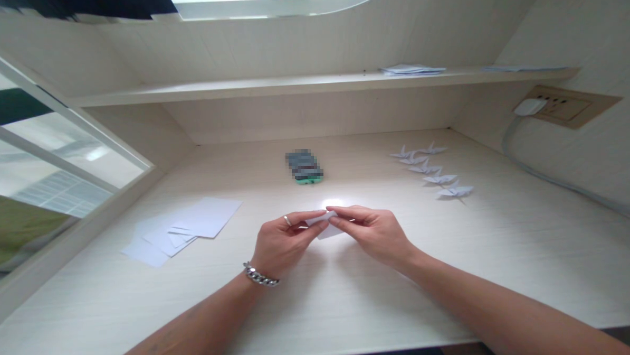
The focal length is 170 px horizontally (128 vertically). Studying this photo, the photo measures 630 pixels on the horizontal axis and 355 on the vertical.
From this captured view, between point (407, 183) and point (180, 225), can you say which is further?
point (407, 183)

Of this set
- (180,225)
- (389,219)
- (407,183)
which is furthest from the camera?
(407,183)

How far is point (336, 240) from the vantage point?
27.8 cm

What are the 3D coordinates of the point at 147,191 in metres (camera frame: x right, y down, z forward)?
(-0.413, 0.045, 0.424)

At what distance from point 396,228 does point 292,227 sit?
14.9cm

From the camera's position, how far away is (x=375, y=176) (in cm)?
41.9

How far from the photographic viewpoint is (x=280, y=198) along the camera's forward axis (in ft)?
1.247

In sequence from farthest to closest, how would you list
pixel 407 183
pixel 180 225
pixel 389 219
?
1. pixel 407 183
2. pixel 180 225
3. pixel 389 219

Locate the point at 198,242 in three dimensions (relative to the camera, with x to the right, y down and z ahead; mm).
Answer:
(-206, 155, 295)

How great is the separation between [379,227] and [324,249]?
0.398 feet

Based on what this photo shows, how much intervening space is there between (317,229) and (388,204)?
0.633 ft

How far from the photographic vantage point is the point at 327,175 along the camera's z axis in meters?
0.439

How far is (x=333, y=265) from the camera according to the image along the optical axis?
0.248 m

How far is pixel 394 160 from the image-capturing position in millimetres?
462

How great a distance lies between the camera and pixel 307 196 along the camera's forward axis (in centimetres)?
38.0

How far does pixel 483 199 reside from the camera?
0.329m

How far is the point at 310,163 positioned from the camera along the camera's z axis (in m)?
0.482

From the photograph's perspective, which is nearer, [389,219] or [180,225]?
[389,219]

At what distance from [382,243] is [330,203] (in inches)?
6.95

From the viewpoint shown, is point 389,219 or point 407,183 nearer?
point 389,219

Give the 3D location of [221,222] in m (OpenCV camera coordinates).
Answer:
(-0.183, 0.119, 0.328)

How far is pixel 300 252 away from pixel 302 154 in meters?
0.371

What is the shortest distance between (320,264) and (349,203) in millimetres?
166
